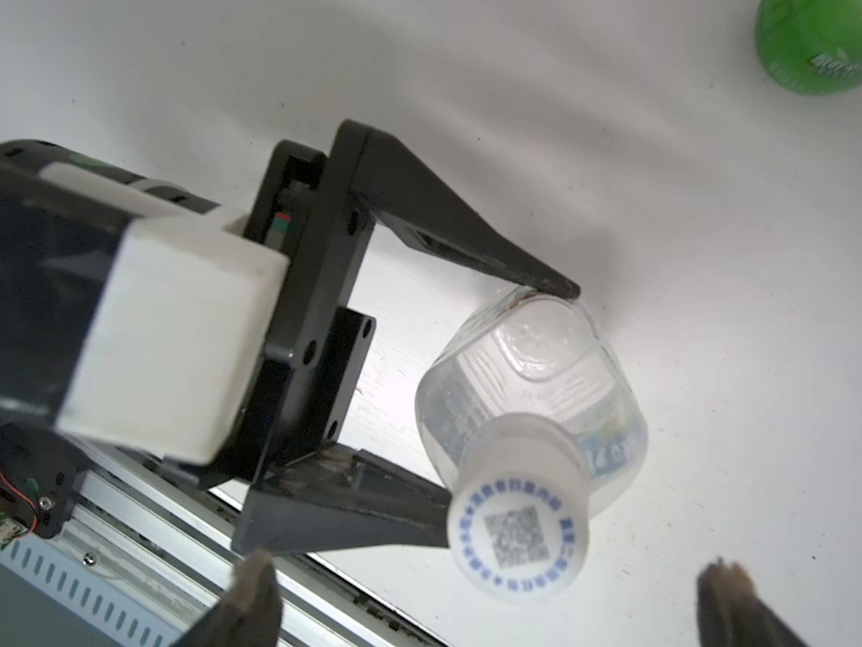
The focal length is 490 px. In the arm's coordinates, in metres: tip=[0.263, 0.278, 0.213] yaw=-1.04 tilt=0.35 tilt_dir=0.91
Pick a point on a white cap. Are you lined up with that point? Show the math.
White cap: pixel (520, 502)
Going straight down, the gripper lands at: (487, 569)
Error right in the image ~ 0.006 m
Error up in the image ~ 0.015 m
Image right, in the arm's axes = (cos(yaw), sin(yaw)) = (cos(-1.04), sin(-1.04)) = (0.506, -0.862)
Image up, in the arm's axes = (-sin(yaw), cos(yaw)) = (0.862, 0.506)
Move = error right * image right + error up * image up = 0.006 * (0.506, -0.862) + 0.015 * (0.862, 0.506) = (0.016, 0.002) m
Goal = tip + move = (0.263, 0.278) + (0.016, 0.002) = (0.279, 0.280) m
Length of the move = sqrt(0.016**2 + 0.002**2) = 0.016 m
Lined up (within 0.02 m)? 0.016 < 0.02, so yes
